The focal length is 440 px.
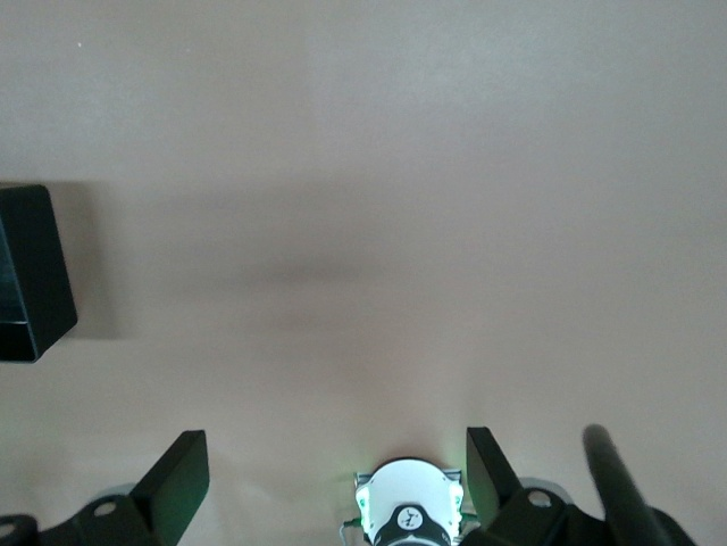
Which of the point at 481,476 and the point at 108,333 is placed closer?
the point at 481,476

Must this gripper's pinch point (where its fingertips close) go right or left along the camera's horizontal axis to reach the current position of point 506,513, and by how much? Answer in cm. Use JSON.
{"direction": "right", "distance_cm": 4.4}

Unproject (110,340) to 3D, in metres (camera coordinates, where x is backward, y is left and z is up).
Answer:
(-0.720, 0.422, -0.109)

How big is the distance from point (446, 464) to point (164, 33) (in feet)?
2.589

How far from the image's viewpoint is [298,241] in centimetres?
64.7

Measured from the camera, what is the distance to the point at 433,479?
2.437 ft

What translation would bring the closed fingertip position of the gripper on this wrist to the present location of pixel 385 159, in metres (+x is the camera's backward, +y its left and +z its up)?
(-0.437, -0.037, 0.217)

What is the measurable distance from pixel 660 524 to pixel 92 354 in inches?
32.59

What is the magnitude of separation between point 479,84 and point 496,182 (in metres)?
0.129

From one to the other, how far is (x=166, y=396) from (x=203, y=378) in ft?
0.267

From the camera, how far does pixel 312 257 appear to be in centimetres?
65.4

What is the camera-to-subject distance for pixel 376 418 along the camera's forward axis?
2.447 ft

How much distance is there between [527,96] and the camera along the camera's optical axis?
566mm

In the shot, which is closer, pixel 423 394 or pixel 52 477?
pixel 423 394

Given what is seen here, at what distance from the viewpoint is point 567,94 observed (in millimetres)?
563

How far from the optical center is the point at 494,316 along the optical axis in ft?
2.204

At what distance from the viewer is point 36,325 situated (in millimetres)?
607

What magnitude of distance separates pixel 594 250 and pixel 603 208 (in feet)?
0.201

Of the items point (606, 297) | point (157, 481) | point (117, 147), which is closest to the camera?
point (157, 481)

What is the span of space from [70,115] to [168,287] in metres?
0.272

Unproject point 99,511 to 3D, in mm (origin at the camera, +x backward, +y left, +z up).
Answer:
(-102, 63, -55)

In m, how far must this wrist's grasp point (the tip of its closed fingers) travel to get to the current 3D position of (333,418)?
0.616

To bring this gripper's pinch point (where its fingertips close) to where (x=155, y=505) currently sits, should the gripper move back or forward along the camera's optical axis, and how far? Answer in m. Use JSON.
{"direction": "back", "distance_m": 0.050}

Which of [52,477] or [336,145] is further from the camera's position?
[52,477]

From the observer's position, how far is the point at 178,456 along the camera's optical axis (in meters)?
0.133

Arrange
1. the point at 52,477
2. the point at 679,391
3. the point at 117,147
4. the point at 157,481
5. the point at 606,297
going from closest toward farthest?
the point at 157,481
the point at 117,147
the point at 606,297
the point at 679,391
the point at 52,477

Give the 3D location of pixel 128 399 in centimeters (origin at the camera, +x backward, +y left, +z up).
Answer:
(-75.9, 41.3, -21.7)
